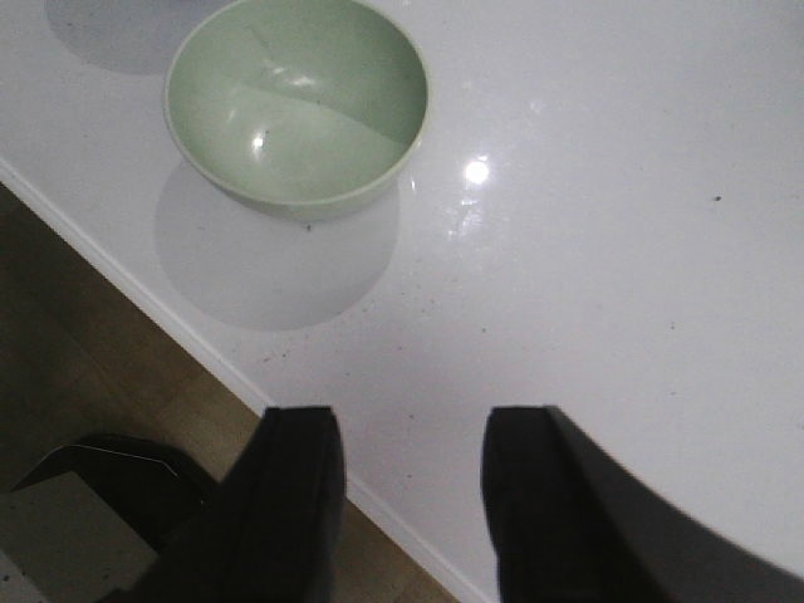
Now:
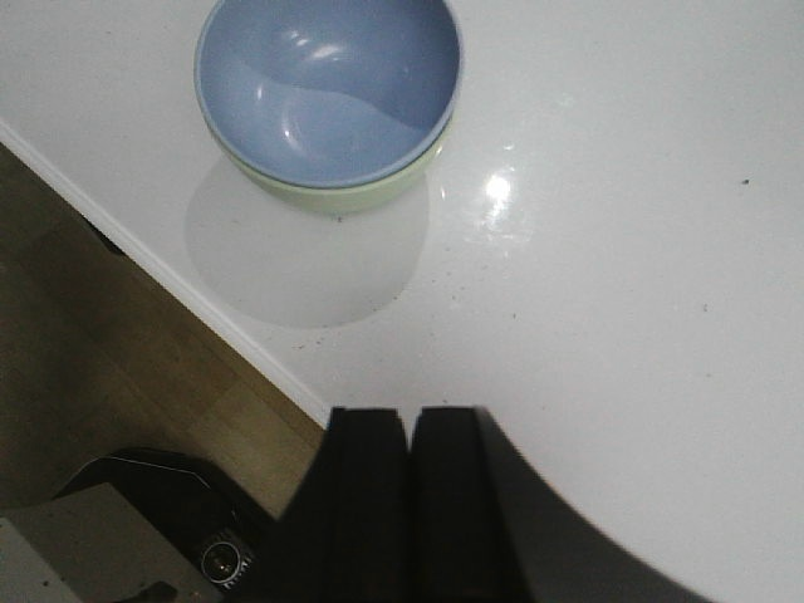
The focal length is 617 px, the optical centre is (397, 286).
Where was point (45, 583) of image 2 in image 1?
[6, 578]
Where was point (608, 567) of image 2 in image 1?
on the gripper
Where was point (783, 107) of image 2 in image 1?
[758, 122]
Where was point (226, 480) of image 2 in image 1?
[195, 468]
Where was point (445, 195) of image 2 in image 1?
[416, 204]
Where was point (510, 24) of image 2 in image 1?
[489, 27]
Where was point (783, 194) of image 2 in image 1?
[754, 211]
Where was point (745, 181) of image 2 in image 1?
[717, 198]
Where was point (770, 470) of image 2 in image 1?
[730, 490]
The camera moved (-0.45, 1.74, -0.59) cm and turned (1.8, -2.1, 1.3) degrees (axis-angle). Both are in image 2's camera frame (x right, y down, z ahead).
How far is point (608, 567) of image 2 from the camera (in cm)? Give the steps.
Match in image 1: it moves with the camera, so can't triangulate
Estimated depth ≈ 7.1 cm
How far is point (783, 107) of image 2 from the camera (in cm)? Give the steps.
Match in image 1: (758, 122)
Lens distortion: small
With the camera's turn undone = (758, 122) rotated by (-1.8, 2.1, -1.3) degrees = (782, 131)
Parallax in y = 131 − 107 = 24 px
Pixels from centre = 131 − 286 = -155 px
Depth = (focal length × move down − pixels from centre × move ahead) / parallax = (617 × 1.74 − (-155) × (-0.59)) / 24 = (1073.58 − 91.45) / 24 = 982.13 / 24 = 40.9 cm
